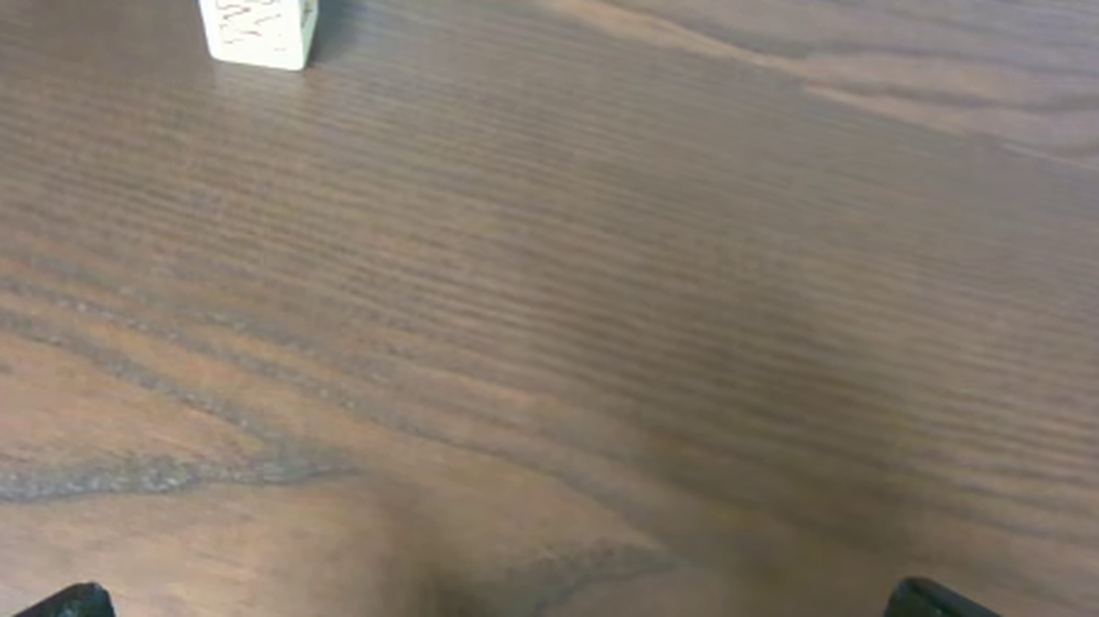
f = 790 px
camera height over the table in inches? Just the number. 7.2
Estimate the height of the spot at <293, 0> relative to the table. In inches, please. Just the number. 1.1
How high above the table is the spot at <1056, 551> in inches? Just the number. 0.0
